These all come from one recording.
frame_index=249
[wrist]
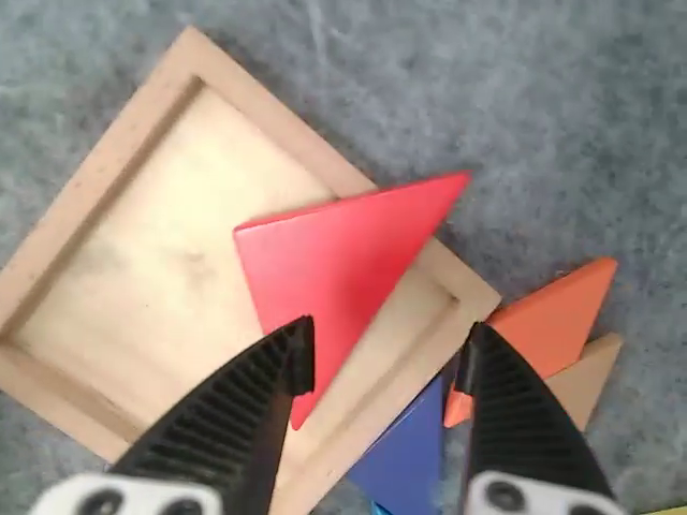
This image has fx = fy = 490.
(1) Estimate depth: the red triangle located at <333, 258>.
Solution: 14.8 centimetres from the camera.
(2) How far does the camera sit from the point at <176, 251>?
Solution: Its depth is about 15.6 centimetres.
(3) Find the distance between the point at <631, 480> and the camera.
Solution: Around 17.7 centimetres.
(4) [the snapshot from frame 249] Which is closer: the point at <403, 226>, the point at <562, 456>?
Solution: The nearer one is the point at <562, 456>.
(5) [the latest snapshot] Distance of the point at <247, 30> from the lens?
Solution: About 14.3 centimetres.
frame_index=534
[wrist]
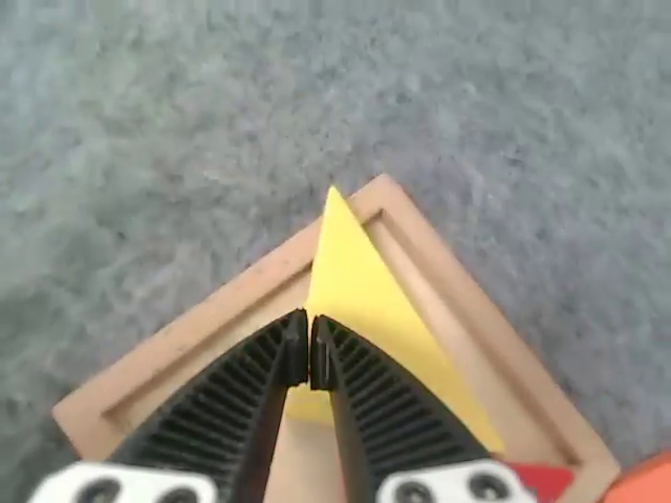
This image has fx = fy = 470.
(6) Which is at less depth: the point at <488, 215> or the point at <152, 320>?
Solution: Going with the point at <152, 320>.
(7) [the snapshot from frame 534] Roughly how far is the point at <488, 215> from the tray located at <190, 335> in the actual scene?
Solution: 11.1 centimetres or so.
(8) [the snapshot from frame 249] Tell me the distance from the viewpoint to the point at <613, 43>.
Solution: Depth: 14.7 centimetres.
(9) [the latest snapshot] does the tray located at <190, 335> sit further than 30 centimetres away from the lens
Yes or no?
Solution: no
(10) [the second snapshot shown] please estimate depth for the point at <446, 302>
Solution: Looks like 15.7 centimetres.
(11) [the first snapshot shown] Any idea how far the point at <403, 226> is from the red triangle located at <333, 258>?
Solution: Roughly 2.3 centimetres.
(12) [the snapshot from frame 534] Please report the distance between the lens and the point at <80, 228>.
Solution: Roughly 15.4 centimetres.
